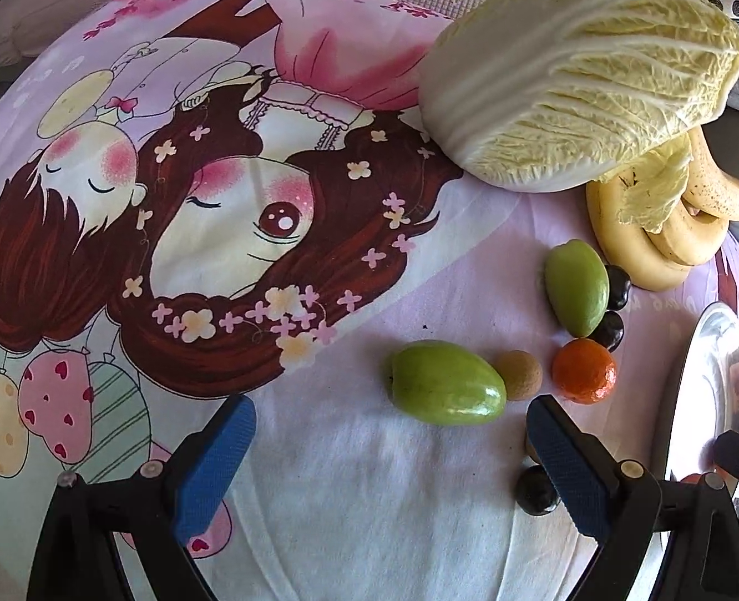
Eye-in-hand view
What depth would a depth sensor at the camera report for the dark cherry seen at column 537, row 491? 13.8 cm.
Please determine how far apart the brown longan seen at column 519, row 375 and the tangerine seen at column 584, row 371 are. 4.0 cm.
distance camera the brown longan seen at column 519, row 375 14.6 cm.
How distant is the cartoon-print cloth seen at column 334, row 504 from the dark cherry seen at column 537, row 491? 10.1 cm.
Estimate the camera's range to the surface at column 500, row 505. 14.5 cm.
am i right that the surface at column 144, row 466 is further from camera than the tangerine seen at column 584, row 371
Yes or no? No.
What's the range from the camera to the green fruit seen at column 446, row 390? 12.9 cm.
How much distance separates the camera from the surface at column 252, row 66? 17.6 cm.
